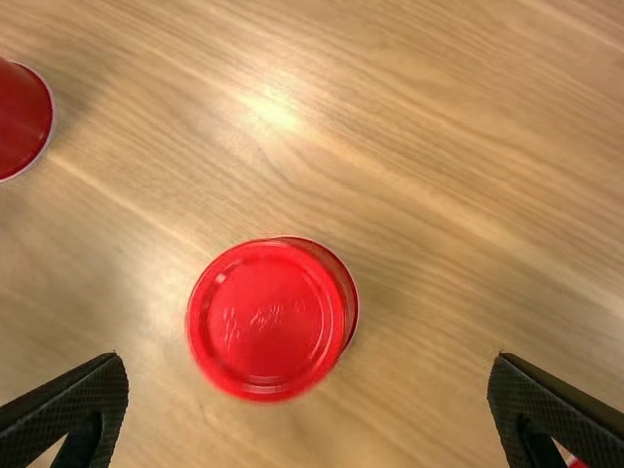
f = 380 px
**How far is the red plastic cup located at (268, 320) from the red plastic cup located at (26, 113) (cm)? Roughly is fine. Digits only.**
24

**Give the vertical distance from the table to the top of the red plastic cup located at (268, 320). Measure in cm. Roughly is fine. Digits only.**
11

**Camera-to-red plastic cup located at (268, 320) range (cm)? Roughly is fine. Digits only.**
14

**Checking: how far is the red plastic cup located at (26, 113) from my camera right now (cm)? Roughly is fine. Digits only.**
26

